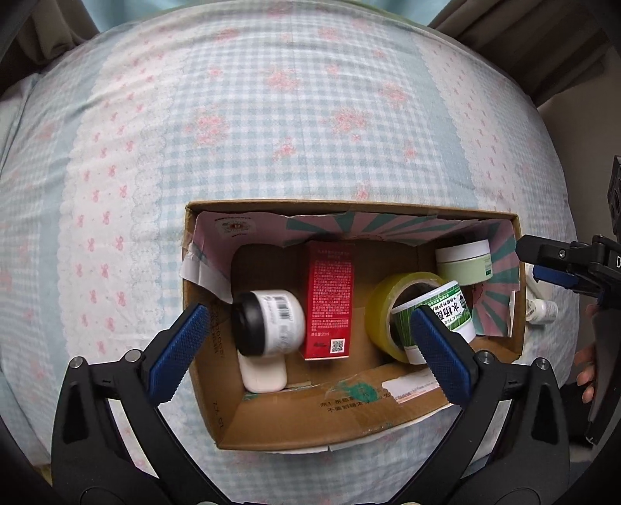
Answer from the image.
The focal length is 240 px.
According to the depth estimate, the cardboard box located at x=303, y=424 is 15 cm from the camera.
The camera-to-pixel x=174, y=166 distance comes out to 24 cm.
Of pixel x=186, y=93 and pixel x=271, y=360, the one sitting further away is pixel x=186, y=93.
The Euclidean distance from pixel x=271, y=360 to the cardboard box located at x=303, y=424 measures 7 cm.
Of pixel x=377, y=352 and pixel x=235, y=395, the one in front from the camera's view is pixel x=235, y=395.
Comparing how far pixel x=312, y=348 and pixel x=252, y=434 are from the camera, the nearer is pixel x=252, y=434.
